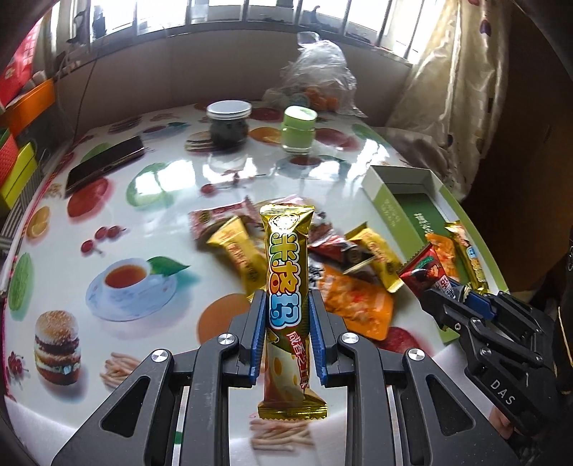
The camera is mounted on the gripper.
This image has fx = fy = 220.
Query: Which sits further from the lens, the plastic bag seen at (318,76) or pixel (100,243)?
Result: The plastic bag seen at (318,76).
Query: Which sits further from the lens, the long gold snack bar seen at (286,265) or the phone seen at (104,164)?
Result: The phone.
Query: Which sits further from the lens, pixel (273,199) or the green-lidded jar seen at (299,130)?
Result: The green-lidded jar seen at (299,130).
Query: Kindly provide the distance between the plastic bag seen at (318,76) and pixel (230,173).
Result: Roughly 13 inches in a straight line.
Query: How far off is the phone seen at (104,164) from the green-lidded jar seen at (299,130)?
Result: Straight line: 13 inches.
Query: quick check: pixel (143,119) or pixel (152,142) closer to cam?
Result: Pixel (152,142) is closest.
